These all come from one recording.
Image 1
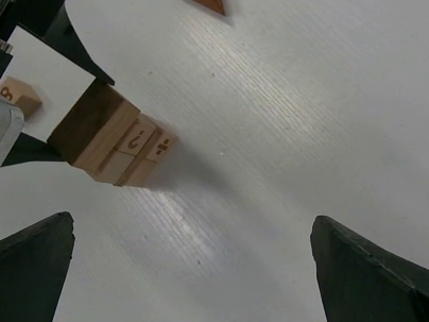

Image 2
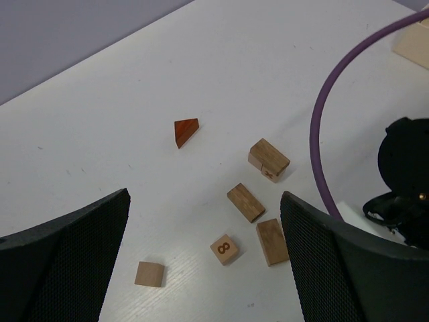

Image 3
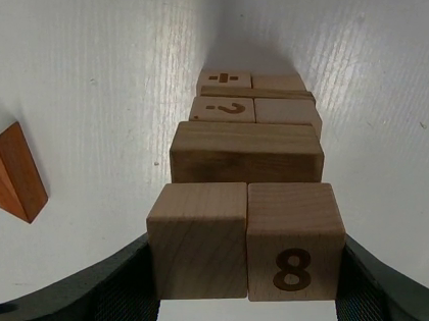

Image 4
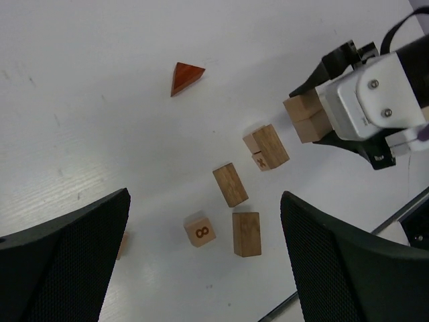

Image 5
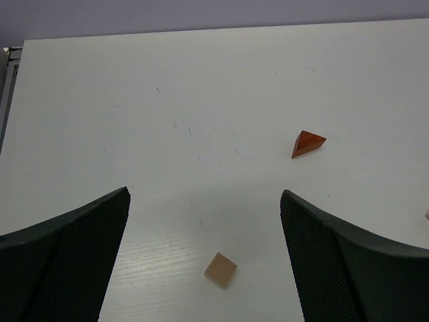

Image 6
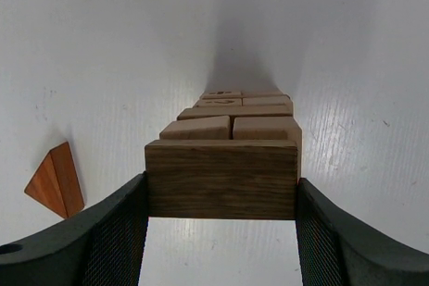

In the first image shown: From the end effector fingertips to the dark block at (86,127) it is 0.169 m.
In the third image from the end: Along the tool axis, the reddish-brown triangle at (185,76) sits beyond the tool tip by 0.247 m.
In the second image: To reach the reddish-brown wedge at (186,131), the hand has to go left.
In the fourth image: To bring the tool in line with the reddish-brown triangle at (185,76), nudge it left.
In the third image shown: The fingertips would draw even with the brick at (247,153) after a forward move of 0.025 m.
